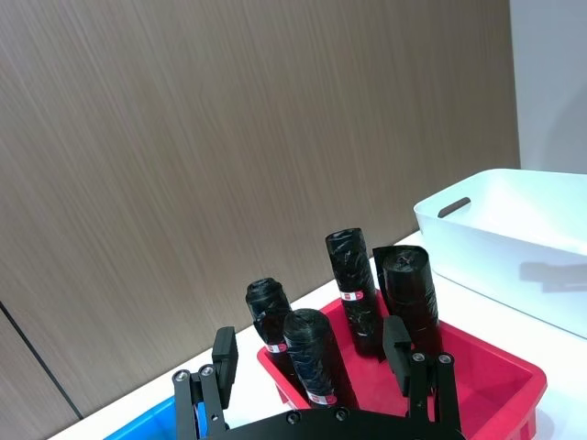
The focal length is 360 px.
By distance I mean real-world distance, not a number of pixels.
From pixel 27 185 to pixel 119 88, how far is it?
0.166 metres

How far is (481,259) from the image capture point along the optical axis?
479 mm

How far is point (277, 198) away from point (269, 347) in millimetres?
262

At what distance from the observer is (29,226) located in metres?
0.449

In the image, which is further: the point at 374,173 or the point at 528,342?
the point at 374,173

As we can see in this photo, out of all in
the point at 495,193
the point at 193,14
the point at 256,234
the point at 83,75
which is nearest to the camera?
the point at 83,75

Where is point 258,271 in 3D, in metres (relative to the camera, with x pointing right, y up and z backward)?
(-0.061, -0.095, -0.603)

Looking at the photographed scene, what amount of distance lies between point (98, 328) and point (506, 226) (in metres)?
0.678

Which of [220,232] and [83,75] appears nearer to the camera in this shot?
[83,75]

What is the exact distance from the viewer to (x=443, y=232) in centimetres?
52.1

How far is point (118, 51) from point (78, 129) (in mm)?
112

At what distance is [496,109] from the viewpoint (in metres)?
0.792

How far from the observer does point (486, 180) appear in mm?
628

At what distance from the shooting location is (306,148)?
1.976 feet

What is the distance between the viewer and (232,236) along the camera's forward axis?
0.572 m

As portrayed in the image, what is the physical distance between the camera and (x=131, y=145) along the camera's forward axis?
48.4 cm

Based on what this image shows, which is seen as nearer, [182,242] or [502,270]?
[502,270]

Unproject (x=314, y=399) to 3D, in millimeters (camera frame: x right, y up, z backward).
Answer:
(17, -161, -315)

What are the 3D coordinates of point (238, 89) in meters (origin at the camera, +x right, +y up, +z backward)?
(-0.083, 0.186, -0.534)

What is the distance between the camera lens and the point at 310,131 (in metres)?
0.599

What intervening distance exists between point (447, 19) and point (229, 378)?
75.6 centimetres

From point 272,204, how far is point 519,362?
1.284ft

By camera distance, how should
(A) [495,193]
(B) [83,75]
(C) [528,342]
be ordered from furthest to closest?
(A) [495,193]
(B) [83,75]
(C) [528,342]
